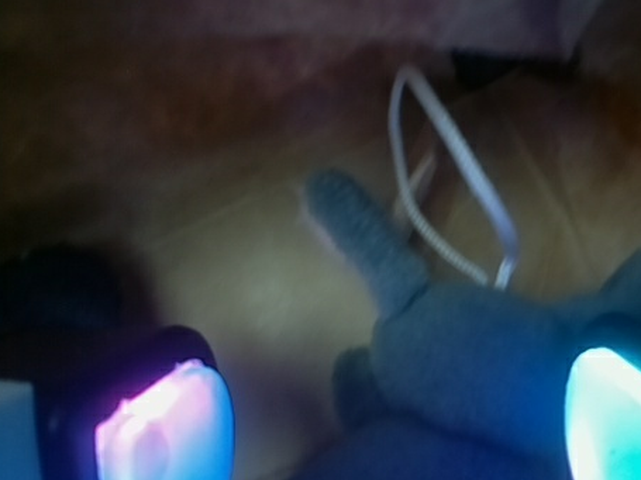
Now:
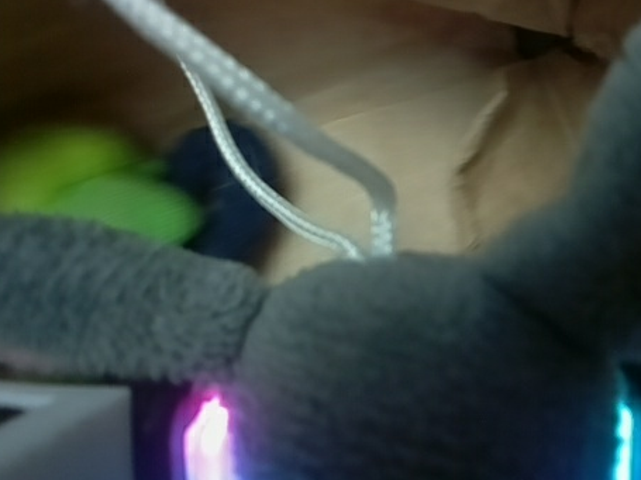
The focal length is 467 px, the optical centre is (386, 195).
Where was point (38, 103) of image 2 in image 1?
out of view
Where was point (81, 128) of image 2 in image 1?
out of view
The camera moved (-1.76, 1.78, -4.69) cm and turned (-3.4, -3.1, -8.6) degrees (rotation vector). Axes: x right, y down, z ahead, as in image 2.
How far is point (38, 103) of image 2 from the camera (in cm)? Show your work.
Same point in image 1: out of view, so can't triangulate
Depth ~ 12.8 cm
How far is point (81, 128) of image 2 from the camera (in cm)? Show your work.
Same point in image 1: out of view, so can't triangulate
Depth ~ 13.0 cm
